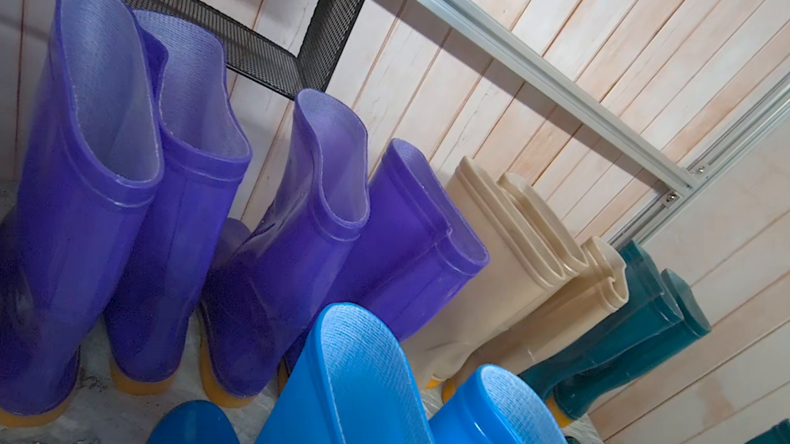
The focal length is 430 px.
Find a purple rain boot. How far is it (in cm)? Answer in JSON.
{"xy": [91, 177], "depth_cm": 18.3}
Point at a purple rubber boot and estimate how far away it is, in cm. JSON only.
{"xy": [266, 286], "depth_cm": 33.2}
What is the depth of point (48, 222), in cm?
21.1
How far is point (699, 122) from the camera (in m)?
0.712
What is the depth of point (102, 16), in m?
0.246
